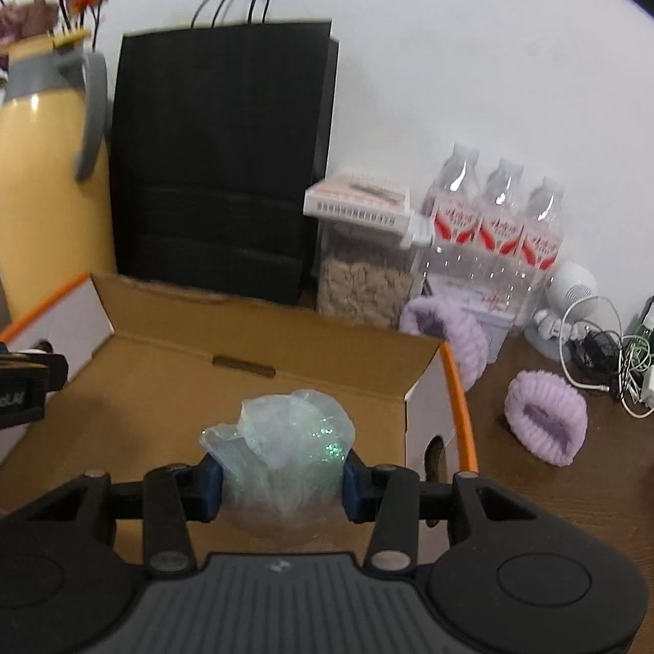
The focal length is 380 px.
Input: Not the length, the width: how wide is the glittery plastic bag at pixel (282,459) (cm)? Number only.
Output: 4
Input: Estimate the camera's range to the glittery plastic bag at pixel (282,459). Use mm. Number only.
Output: 114
